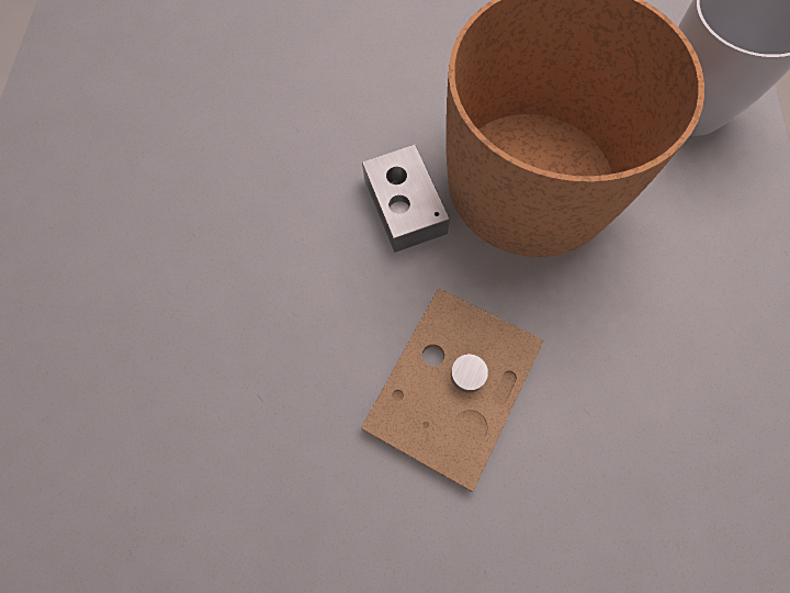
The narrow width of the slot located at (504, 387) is 0.01 m.
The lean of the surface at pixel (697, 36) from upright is 0 degrees.
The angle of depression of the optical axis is 70 degrees.
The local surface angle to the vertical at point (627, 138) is 5 degrees.
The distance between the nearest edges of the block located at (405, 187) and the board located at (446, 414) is 0.05 m.
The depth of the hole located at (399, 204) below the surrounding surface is 0.01 m.
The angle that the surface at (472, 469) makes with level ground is 0 degrees.
